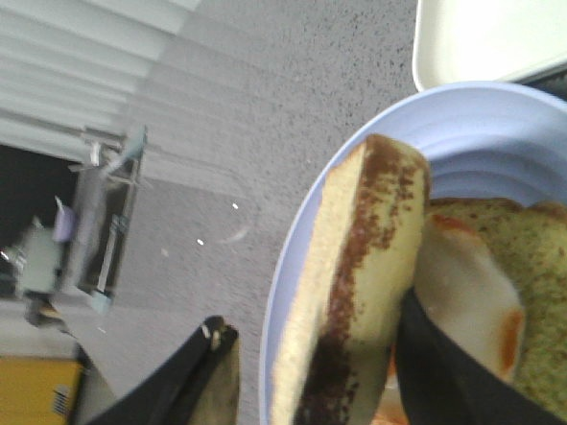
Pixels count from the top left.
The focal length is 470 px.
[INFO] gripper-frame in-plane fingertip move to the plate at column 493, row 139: right by 0.076 m, then up by 0.032 m
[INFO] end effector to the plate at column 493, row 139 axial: 0.102 m
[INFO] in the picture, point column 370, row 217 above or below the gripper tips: above
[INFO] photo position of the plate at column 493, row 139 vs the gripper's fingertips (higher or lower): higher
